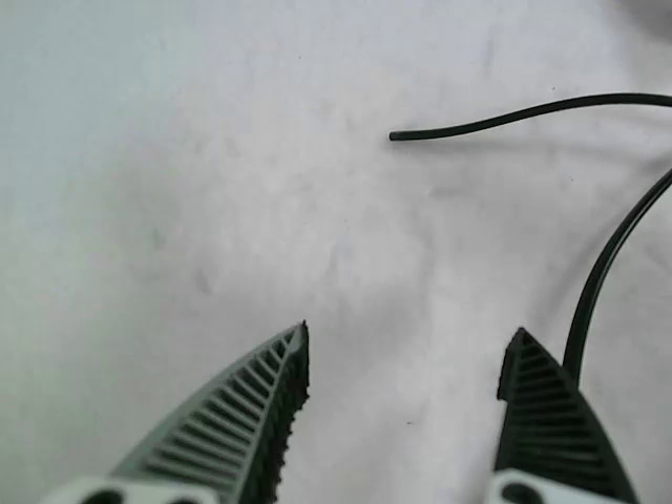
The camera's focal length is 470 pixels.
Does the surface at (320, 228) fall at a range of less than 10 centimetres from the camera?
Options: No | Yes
No
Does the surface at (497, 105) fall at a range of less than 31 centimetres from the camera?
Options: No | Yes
Yes
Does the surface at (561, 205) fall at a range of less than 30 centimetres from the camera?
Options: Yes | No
Yes
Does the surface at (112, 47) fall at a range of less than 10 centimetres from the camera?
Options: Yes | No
No
